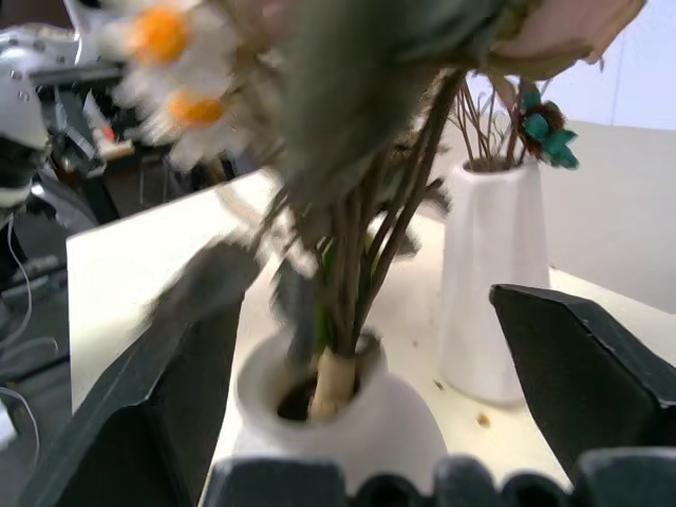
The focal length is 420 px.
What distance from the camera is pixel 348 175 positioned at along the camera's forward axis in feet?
0.29

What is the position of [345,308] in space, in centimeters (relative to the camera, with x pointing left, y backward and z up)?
(-0.4, -14.3, -1.9)

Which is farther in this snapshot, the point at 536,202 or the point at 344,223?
the point at 536,202

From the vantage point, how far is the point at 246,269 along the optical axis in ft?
0.34

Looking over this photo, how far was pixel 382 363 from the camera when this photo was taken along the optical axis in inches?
5.97

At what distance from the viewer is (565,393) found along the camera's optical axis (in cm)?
7.7

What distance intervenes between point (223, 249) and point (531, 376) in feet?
0.25

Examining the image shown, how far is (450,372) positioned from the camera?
0.29m

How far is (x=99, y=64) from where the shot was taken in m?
0.22

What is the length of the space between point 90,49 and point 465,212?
8.54 inches

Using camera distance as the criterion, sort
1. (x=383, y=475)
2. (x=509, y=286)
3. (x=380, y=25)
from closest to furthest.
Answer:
1. (x=383, y=475)
2. (x=380, y=25)
3. (x=509, y=286)

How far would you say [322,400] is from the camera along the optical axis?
151 millimetres

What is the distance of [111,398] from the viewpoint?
5.9cm

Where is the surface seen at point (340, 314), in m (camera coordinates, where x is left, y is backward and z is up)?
(-0.003, -0.144, -0.021)

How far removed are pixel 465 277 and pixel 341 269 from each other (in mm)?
137

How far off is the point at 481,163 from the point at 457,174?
0.046 ft

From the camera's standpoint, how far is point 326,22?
0.07 m

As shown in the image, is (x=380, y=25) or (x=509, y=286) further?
(x=509, y=286)

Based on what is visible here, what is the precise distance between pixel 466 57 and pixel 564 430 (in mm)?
74

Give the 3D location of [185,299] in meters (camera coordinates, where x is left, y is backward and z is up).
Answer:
(0.030, -0.085, -0.009)

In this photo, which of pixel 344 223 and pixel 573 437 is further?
pixel 344 223

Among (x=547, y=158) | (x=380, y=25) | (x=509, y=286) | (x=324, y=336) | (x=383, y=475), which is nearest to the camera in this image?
(x=383, y=475)

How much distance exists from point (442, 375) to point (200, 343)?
252mm
